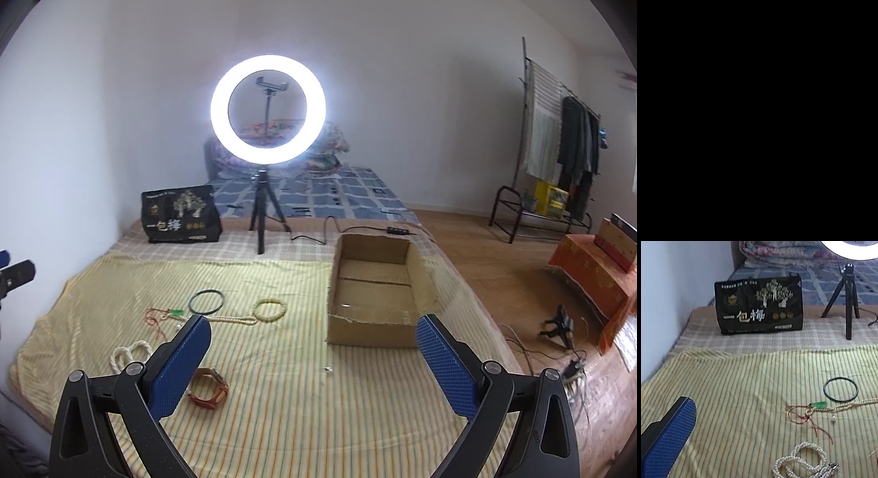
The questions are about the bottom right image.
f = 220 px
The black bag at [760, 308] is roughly 14.7cm across.
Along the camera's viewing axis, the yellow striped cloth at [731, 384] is 43.5cm out.
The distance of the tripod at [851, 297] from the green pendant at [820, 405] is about 32.7cm.
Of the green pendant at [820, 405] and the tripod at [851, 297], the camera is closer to the green pendant.
